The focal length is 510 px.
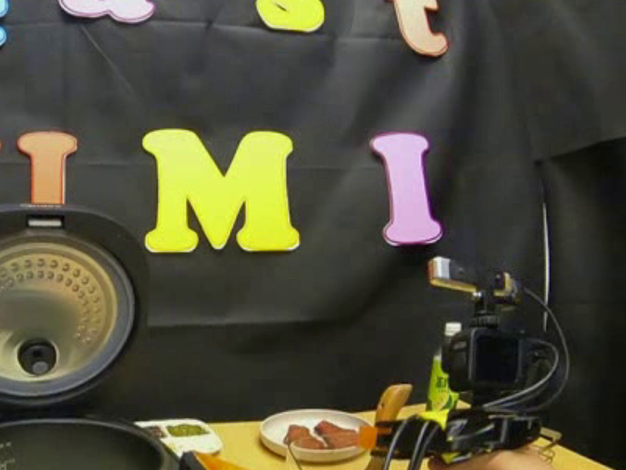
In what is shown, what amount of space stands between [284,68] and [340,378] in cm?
81.9

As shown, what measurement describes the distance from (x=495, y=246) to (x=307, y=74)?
2.208ft

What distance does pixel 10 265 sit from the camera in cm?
37.7

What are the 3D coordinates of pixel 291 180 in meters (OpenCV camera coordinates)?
(-0.045, -0.136, 1.130)

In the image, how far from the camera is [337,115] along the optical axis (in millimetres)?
1185

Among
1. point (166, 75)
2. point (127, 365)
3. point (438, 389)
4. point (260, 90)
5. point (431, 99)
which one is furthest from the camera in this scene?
point (431, 99)

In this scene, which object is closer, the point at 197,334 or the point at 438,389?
the point at 438,389

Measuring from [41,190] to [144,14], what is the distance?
1.724 ft

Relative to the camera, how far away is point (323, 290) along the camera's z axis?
3.677 ft

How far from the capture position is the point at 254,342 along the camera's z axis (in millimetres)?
1057

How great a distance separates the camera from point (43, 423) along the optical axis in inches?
16.23

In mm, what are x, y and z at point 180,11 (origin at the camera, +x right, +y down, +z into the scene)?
(-256, -593, 1037)

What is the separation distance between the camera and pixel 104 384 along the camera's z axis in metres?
0.463

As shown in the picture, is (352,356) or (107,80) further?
(352,356)

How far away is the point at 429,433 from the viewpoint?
34.3 cm

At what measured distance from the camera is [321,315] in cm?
111.4

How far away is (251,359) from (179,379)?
0.165 meters

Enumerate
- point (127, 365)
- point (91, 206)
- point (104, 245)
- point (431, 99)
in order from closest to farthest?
1. point (104, 245)
2. point (127, 365)
3. point (91, 206)
4. point (431, 99)

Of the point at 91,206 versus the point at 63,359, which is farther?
the point at 91,206

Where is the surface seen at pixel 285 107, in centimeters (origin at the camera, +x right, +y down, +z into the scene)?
(-4.8, -33.3, 114.4)

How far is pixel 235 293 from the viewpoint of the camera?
105.1 centimetres

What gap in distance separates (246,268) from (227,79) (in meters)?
0.484

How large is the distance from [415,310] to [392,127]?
1.609ft
